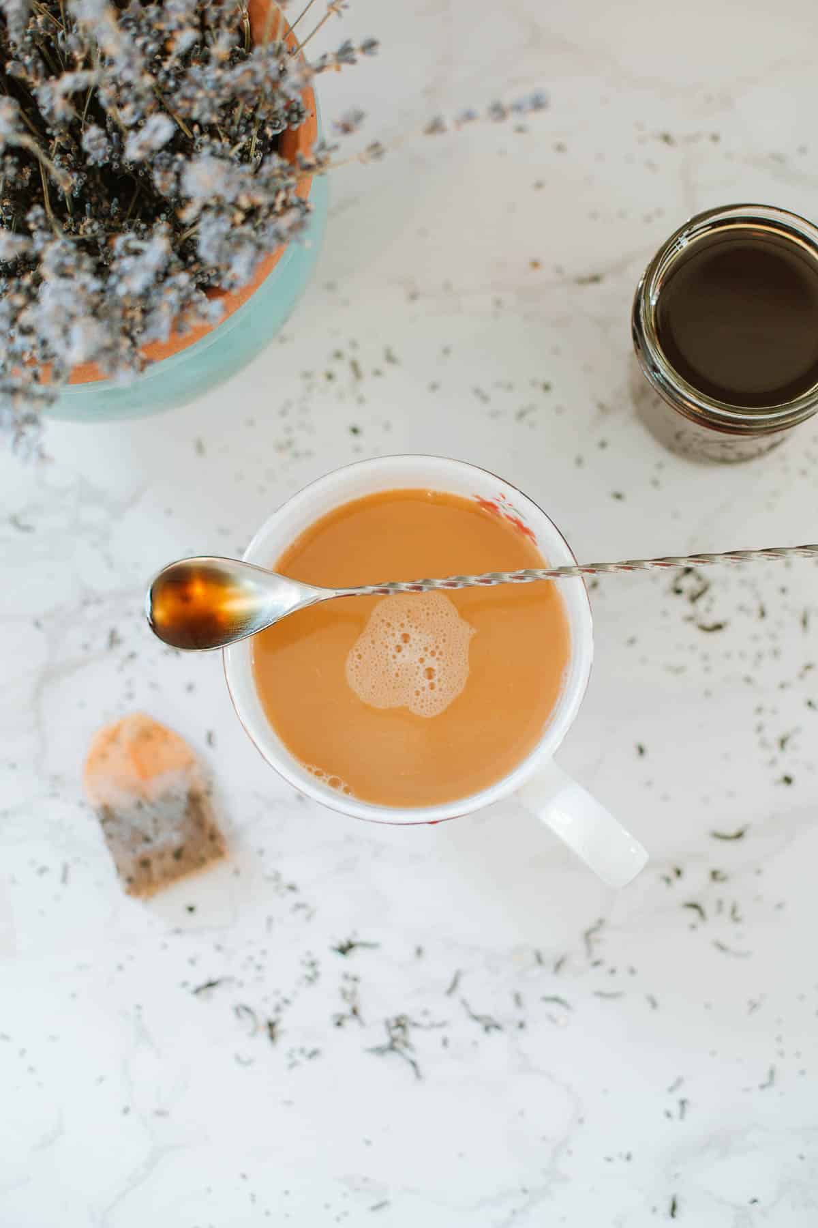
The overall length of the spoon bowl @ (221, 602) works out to 5 cm.
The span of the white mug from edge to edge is 9 cm.
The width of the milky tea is 8 cm.
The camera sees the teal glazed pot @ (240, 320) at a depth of 38 cm.
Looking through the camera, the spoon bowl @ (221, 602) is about 39 cm away.
